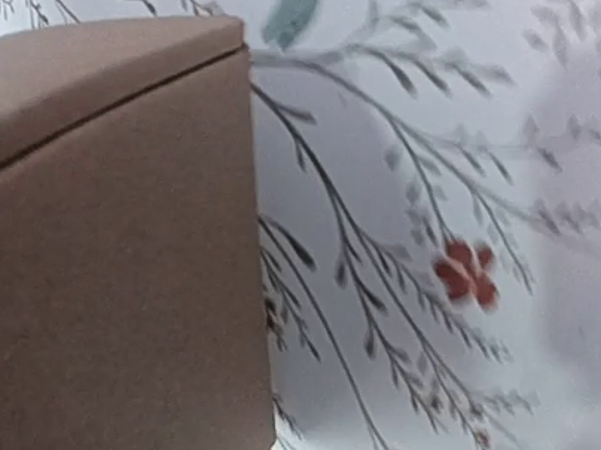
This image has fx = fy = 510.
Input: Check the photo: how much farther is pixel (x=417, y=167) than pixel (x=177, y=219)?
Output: The offset in depth of pixel (x=417, y=167) relative to pixel (x=177, y=219) is 21 millimetres.
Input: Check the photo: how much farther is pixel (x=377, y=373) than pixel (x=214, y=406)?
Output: The offset in depth of pixel (x=377, y=373) relative to pixel (x=214, y=406) is 22 millimetres.
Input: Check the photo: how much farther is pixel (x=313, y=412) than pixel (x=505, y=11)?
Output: The offset in depth of pixel (x=313, y=412) relative to pixel (x=505, y=11) is 53 millimetres.
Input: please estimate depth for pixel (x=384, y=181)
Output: The distance between the camera and pixel (x=384, y=181) comes out to 101 millimetres.
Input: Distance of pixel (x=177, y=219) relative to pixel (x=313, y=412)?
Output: A straight line from pixel (x=313, y=412) to pixel (x=177, y=219) would be 79 millimetres long.
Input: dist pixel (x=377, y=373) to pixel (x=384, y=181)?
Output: The estimated distance from pixel (x=384, y=181) to pixel (x=377, y=373) is 45 millimetres.
